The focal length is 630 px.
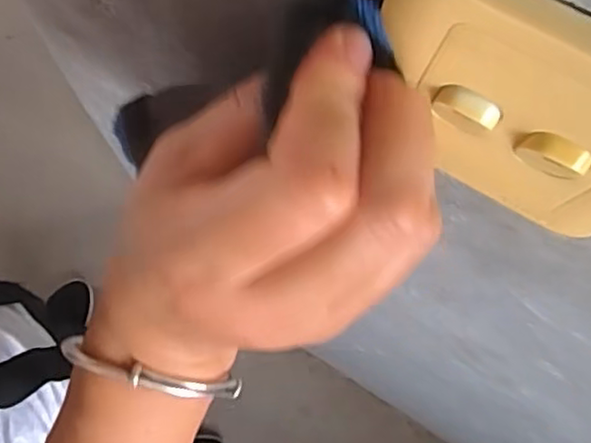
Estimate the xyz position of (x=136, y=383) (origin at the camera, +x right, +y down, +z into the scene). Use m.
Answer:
(-0.053, 0.053, 0.216)

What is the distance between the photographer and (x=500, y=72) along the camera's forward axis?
5.65 inches

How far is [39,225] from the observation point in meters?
1.389

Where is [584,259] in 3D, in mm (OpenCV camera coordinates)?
(103, 13, 236)

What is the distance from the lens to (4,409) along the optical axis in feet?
1.398

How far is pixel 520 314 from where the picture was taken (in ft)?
1.094

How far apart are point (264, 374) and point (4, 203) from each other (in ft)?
2.297

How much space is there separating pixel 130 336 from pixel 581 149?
5.72 inches

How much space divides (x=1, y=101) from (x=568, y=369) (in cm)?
146.0

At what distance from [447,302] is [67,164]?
122.4 cm

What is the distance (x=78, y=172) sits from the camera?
55.95 inches

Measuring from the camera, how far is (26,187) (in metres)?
1.425

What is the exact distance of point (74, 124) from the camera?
1458 mm

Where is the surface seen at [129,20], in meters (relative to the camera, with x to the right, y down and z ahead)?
(-0.072, -0.087, 0.263)

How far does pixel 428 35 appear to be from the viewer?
0.478ft

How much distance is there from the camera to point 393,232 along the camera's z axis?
141mm

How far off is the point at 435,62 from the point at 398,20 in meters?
0.014
